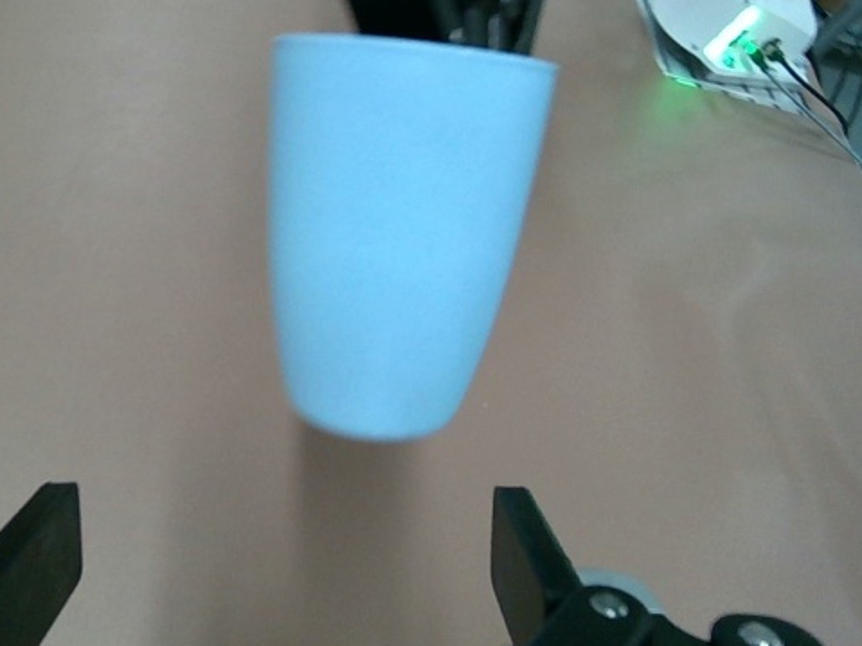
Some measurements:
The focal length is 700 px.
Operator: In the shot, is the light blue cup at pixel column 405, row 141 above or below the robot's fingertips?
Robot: Above
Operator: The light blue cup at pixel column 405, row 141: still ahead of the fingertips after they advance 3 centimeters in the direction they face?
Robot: No
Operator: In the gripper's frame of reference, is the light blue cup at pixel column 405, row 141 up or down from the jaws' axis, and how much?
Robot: Up 8.4 centimeters
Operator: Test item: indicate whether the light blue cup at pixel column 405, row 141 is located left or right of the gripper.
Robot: Right
